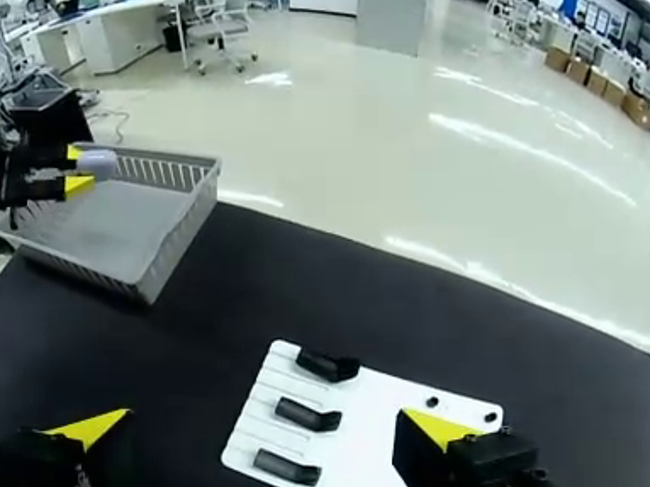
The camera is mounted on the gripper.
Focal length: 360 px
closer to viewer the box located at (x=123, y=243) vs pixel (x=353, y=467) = Pixel (x=353, y=467)
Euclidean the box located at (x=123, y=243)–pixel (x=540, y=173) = 251.6 cm
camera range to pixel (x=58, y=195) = 32.7 cm
